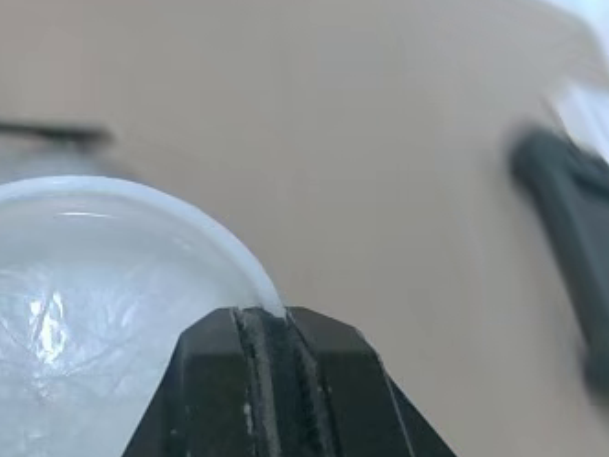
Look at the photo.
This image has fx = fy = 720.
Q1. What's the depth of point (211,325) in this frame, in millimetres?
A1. 87

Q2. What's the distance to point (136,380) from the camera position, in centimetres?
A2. 10.5

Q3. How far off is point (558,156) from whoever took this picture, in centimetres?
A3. 55.7

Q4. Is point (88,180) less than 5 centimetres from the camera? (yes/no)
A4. no

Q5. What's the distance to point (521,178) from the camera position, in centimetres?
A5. 56.9

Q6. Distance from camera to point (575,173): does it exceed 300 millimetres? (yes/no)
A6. yes

